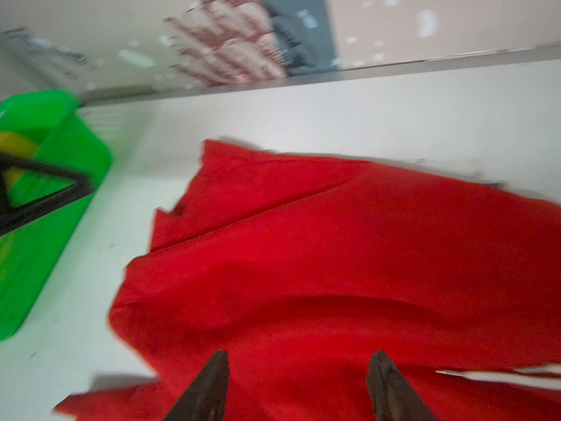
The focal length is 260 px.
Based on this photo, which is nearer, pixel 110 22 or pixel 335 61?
pixel 335 61

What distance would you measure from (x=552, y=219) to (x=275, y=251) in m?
0.23

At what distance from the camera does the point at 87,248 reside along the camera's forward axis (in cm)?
41.0

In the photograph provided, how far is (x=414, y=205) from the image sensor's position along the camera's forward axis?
9.24 inches

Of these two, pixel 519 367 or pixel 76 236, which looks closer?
pixel 519 367

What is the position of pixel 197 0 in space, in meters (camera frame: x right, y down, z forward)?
(-0.112, -0.270, 0.372)

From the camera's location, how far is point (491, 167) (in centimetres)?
23.1

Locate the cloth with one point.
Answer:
(371, 247)

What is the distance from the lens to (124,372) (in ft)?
0.98

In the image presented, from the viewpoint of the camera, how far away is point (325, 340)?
0.21m

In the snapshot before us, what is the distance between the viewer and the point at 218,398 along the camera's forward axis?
0.08 metres

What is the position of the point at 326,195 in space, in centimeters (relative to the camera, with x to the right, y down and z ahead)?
(4.9, -1.4, 27.1)

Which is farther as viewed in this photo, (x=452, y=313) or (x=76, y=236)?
(x=76, y=236)

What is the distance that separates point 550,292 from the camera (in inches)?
6.73

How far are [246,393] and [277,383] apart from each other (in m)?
0.03

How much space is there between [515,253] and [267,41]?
0.38 meters

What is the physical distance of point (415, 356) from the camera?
0.621 feet

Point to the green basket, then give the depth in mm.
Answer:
(48,146), 378 mm

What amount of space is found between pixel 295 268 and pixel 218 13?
13.83 inches
